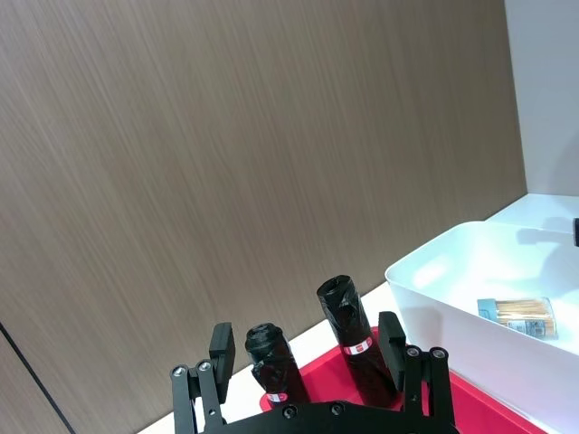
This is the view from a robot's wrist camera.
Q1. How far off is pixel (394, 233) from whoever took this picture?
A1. 687 millimetres

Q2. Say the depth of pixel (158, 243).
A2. 500 millimetres

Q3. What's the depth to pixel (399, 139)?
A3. 664 millimetres

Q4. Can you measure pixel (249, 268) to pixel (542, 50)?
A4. 723 millimetres

